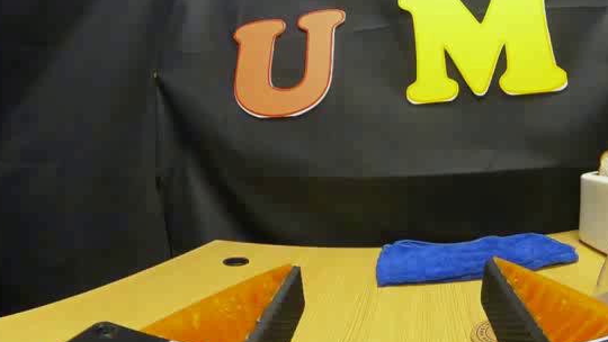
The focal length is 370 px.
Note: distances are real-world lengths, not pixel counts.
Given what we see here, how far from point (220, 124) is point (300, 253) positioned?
38.3 centimetres

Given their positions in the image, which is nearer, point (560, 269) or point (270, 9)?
point (560, 269)

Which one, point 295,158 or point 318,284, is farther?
point 295,158

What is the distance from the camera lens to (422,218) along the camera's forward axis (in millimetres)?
653

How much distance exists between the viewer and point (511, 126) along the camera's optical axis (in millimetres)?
568

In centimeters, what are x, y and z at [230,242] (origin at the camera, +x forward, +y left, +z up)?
(79.5, 17.5, -18.7)

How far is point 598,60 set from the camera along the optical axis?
46.8 centimetres

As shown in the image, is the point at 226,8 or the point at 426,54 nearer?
the point at 426,54

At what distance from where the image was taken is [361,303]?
1.515 ft

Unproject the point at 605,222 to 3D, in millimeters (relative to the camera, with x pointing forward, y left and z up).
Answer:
(411, -460, -118)

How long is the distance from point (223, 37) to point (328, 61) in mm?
326

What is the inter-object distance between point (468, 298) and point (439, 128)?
0.363 meters

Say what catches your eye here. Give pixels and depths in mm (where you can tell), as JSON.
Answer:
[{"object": "round coaster", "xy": [486, 335]}, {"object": "folded blue cloth", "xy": [472, 258], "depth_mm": 517}, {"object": "wooden table", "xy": [399, 339], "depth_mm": 355}]

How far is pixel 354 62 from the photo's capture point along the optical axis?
709mm

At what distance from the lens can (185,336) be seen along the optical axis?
0.314 feet

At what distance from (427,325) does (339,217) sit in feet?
1.204

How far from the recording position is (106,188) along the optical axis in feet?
2.511

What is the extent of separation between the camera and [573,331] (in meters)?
0.073
